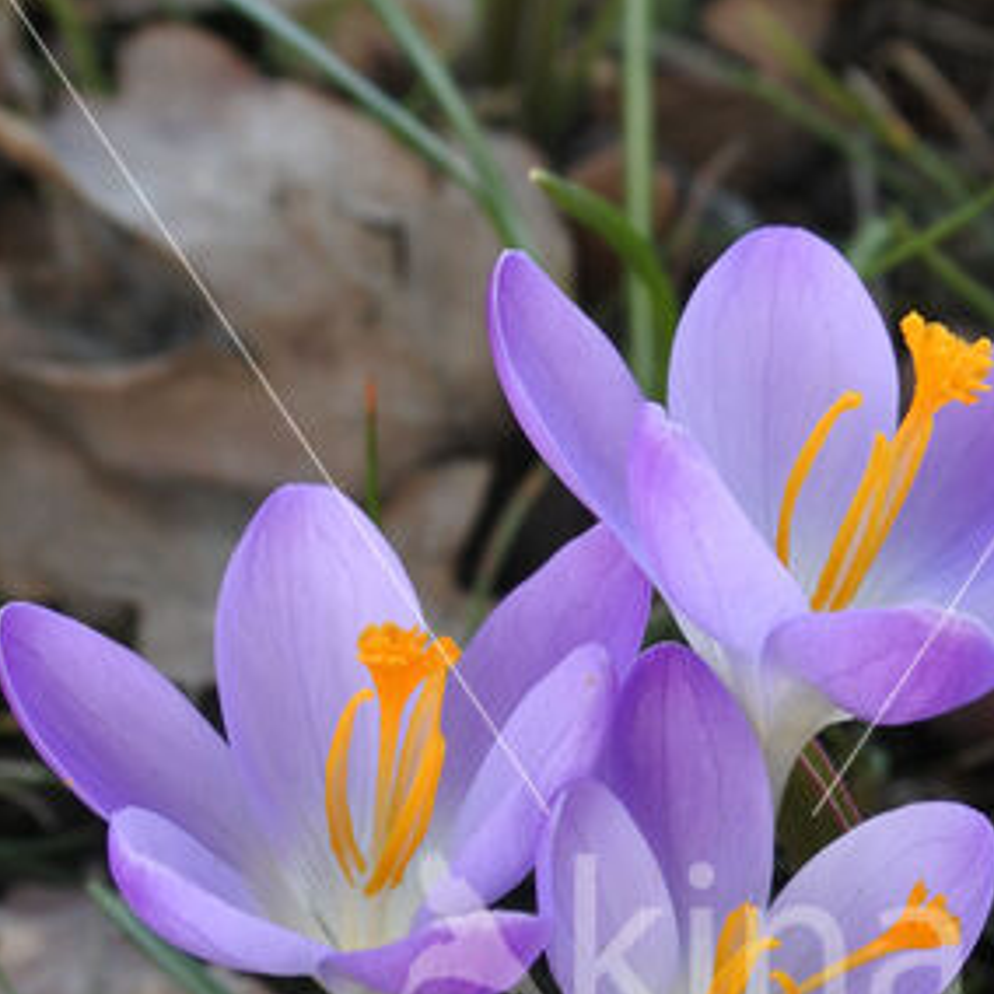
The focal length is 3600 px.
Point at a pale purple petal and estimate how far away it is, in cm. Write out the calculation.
Position in the image: (302, 656)
Endpoints: (285, 859), (316, 488)
Size in pixels = √((316 - 285)² + (859 - 488)²) = 372 px
Physical size ≈ 2.7 cm
Depth = focal length · physical size / size in pixels = 3600 · 2.7 / 372 = 26.1 cm
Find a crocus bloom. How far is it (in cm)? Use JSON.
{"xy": [848, 488], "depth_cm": 28.2}
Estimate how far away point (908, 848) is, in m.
0.26
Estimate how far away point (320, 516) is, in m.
0.26
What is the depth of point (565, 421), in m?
0.26
